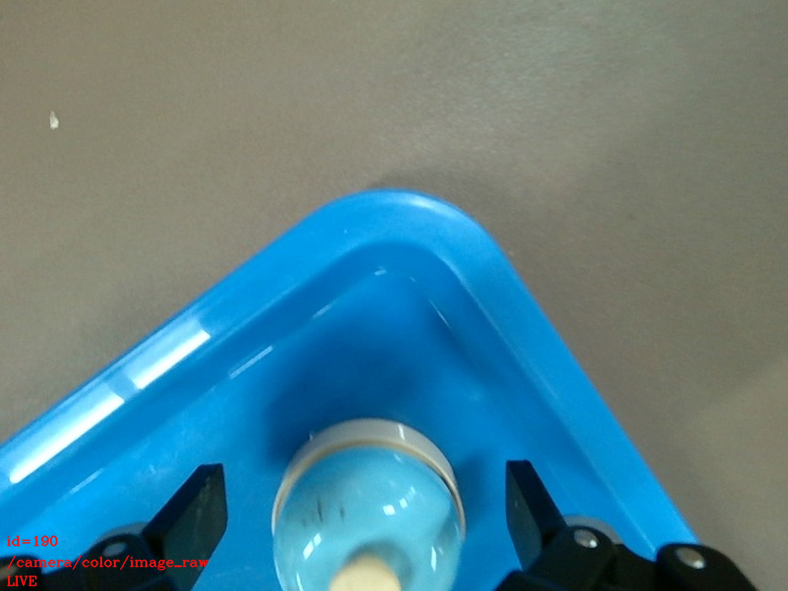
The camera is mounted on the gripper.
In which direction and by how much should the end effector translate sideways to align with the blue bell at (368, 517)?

0.3 cm to the right.

